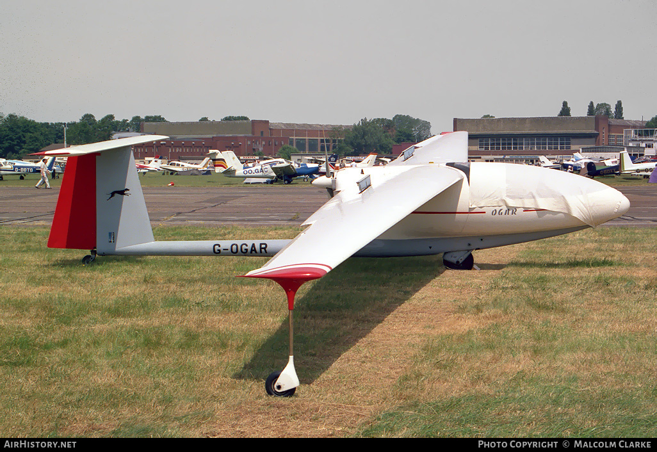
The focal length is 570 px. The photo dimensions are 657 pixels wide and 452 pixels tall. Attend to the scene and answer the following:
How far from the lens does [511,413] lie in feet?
20.4

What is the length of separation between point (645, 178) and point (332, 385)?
58190mm

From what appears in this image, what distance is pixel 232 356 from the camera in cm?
830

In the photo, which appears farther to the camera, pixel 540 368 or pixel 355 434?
pixel 540 368

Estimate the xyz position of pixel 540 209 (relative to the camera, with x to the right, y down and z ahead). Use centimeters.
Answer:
(487, -39, 1302)

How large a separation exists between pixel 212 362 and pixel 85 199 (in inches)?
294

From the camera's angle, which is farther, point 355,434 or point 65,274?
point 65,274

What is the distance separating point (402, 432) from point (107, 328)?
5.95 meters

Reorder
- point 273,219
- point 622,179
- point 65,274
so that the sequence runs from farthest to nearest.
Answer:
point 622,179 → point 273,219 → point 65,274

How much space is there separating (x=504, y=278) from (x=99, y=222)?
9692 millimetres

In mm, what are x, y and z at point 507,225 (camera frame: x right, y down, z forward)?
(4119, -7, 13055)

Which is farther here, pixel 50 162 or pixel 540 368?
pixel 50 162

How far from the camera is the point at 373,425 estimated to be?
19.9 ft

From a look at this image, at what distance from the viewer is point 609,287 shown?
1194 centimetres

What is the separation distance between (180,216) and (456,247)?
1735 centimetres

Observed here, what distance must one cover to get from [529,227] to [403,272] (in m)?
3.15

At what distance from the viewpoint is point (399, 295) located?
466 inches

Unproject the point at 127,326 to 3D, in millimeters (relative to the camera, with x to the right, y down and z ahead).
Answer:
(-3459, 1727, 9773)

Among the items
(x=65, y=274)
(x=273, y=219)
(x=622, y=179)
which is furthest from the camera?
(x=622, y=179)

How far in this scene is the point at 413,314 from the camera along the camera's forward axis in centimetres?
1050

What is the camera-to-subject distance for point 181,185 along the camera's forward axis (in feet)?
180

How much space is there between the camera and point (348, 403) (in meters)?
6.66

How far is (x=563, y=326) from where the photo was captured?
933 centimetres
